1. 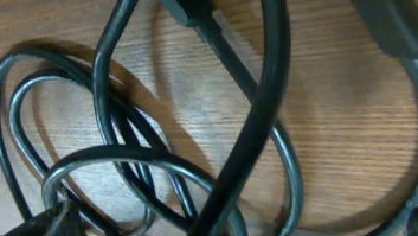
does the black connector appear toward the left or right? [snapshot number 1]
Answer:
right
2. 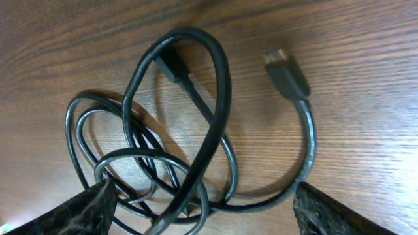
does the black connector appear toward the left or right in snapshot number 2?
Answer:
right
